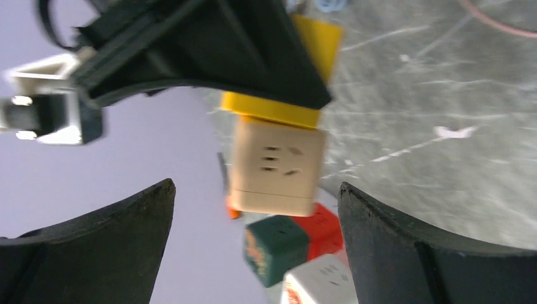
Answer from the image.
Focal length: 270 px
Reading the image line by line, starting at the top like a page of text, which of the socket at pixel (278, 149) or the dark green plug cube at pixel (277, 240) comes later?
The dark green plug cube
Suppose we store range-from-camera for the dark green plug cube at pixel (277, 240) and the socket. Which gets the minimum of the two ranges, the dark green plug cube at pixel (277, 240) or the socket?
The socket
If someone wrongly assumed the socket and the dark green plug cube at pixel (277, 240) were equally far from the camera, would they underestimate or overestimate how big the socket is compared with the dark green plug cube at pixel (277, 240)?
Overestimate
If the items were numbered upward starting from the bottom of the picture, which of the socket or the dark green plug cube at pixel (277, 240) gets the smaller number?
The dark green plug cube
